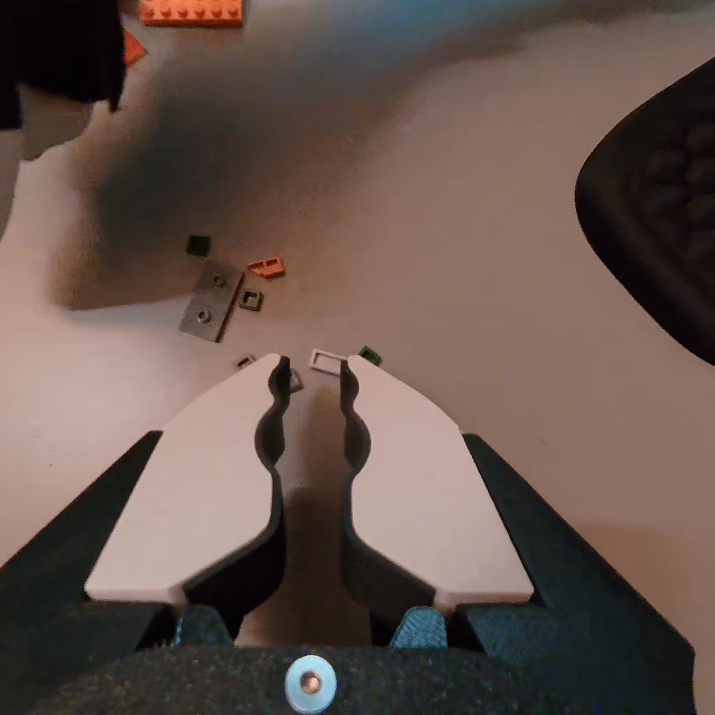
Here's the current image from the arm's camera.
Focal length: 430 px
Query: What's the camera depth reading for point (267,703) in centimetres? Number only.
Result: 4.3
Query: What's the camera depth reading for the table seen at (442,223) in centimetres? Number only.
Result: 19.4
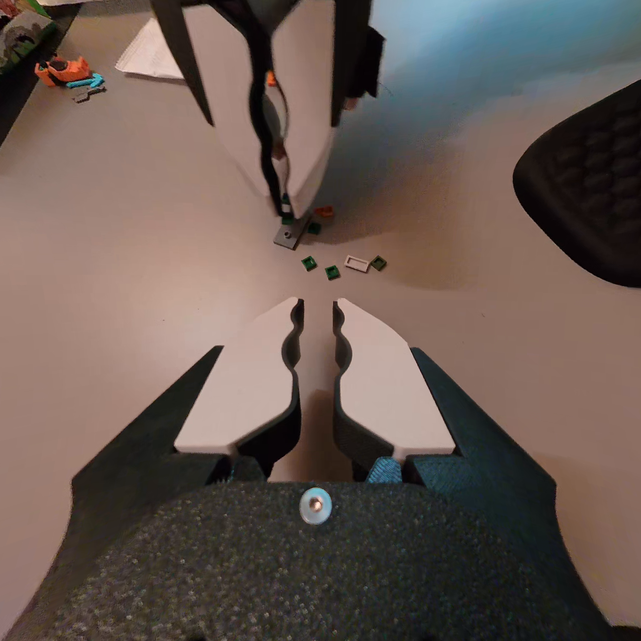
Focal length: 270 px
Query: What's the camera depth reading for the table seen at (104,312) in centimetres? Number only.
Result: 19.0
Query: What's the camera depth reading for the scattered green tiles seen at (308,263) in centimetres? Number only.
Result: 18.9
